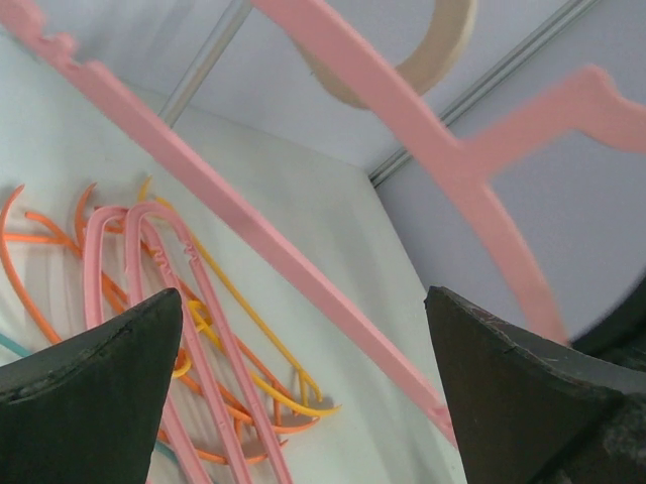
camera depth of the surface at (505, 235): 0.188 meters
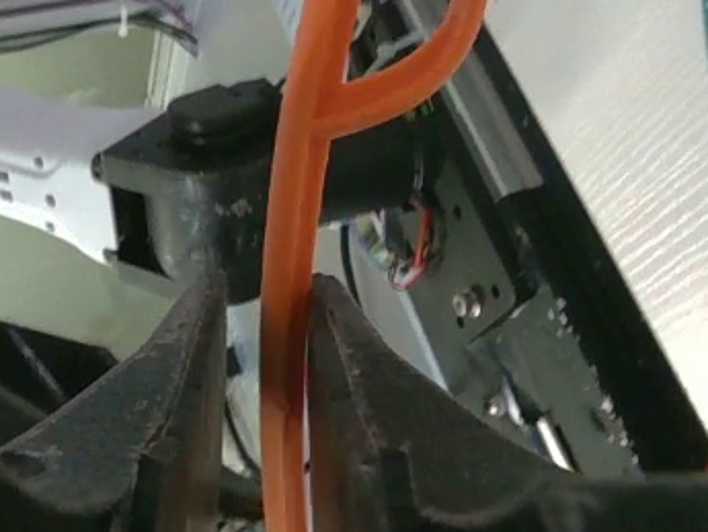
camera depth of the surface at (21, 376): 0.186 meters
